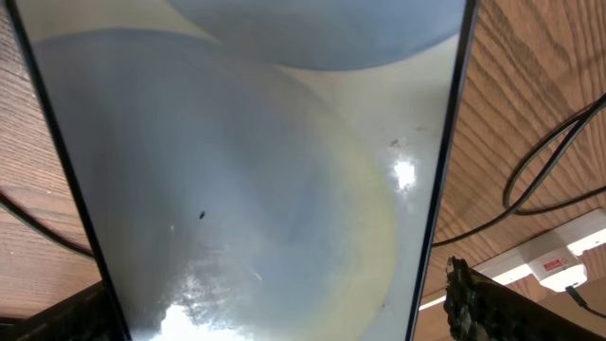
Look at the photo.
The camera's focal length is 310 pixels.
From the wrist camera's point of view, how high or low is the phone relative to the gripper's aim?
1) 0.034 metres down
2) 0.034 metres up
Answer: 2
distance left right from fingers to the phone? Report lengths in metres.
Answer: 0.018 metres left
